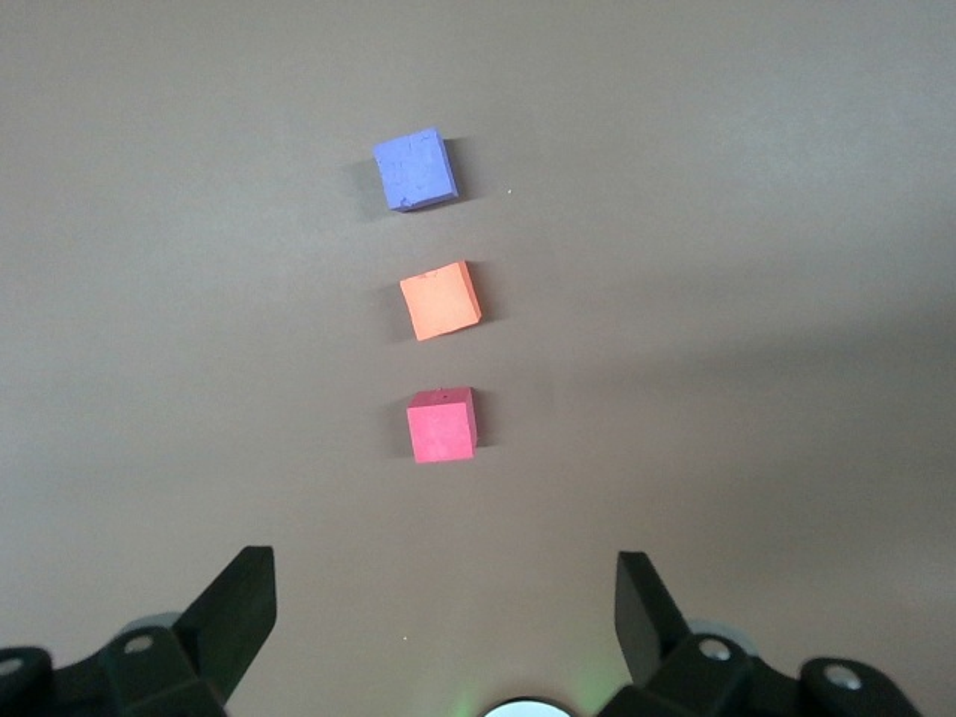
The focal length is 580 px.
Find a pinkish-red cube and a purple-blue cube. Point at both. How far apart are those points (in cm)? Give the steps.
Pinkish-red cube: pixel (442, 424), depth: about 57.8 cm
Purple-blue cube: pixel (417, 169), depth: about 52.8 cm
Gap in the image plane: about 23.9 cm
Depth gap = 57.8 - 52.8 = 5.0 cm
Total distance = sqrt(gap in the image plane^2 + depth gap^2) = sqrt(23.9^2 + 5.0^2) = 24.4 cm
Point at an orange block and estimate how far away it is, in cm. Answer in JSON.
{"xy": [442, 300], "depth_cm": 56.8}
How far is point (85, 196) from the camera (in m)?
0.61
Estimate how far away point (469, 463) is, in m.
0.65
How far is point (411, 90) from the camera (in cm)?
56.7
